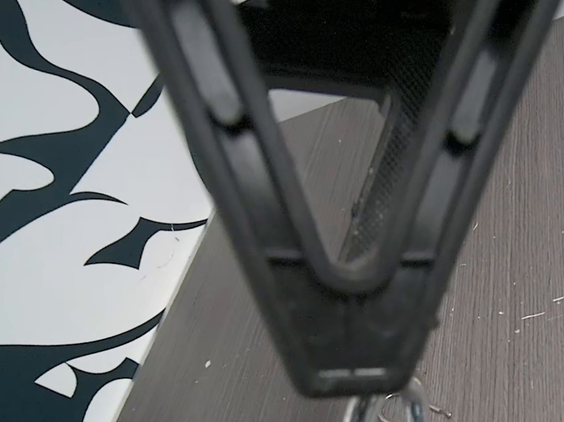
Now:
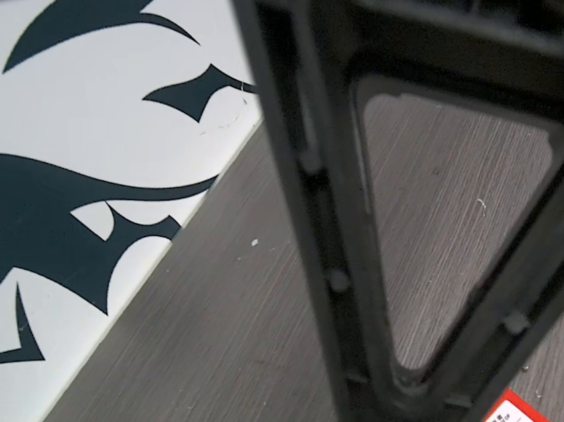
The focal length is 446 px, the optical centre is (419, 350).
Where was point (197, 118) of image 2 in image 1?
[136, 266]
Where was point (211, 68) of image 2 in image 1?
[141, 220]
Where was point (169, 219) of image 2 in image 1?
[127, 361]
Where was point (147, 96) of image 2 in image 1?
[88, 260]
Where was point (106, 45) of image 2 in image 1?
[44, 229]
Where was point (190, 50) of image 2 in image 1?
[120, 210]
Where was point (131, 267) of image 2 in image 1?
[99, 414]
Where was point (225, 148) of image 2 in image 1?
[167, 284]
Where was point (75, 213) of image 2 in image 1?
[40, 381]
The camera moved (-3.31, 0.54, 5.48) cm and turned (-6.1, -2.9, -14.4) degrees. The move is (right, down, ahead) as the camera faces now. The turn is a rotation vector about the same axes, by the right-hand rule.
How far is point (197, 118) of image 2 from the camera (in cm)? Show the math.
In image 1: (136, 266)
Lens distortion: small, but non-square pixels can throw off triangulation
Depth ≈ 50.4 cm
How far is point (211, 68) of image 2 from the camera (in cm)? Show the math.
In image 1: (141, 220)
Lens distortion: small, but non-square pixels can throw off triangulation
Depth ≈ 51.0 cm
